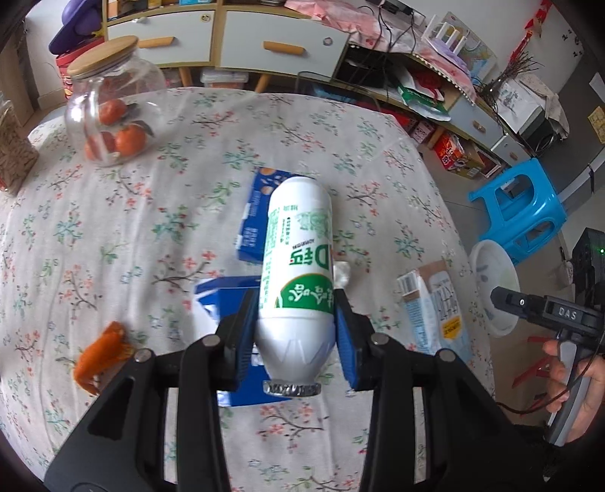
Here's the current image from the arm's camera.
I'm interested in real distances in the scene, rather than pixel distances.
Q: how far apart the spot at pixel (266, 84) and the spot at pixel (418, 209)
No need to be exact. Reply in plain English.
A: Close to 688 mm.
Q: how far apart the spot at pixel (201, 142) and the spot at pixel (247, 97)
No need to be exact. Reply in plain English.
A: Close to 117 mm.
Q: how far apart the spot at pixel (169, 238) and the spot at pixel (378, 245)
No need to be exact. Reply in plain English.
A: Close to 210 mm.
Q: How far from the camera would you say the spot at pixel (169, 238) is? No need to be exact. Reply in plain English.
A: Close to 185 mm.
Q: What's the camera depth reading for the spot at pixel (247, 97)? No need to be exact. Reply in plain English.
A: Roughly 295 mm from the viewpoint.
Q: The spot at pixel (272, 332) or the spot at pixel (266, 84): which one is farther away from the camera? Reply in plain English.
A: It would be the spot at pixel (266, 84).
